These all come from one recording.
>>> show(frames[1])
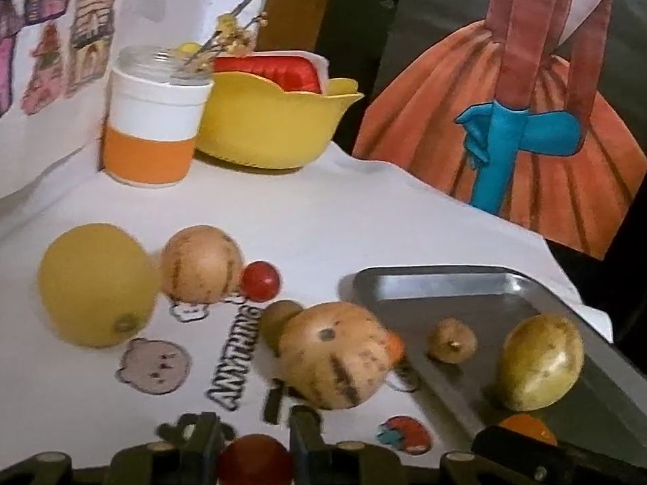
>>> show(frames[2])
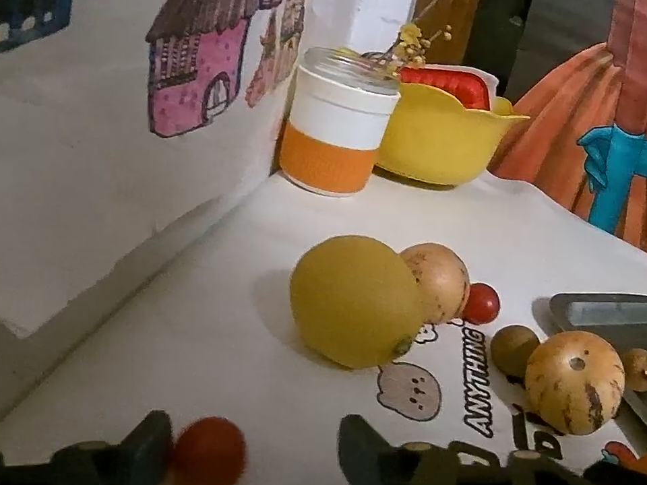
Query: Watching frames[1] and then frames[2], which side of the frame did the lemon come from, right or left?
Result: Left
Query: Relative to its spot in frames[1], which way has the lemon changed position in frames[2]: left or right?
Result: Right
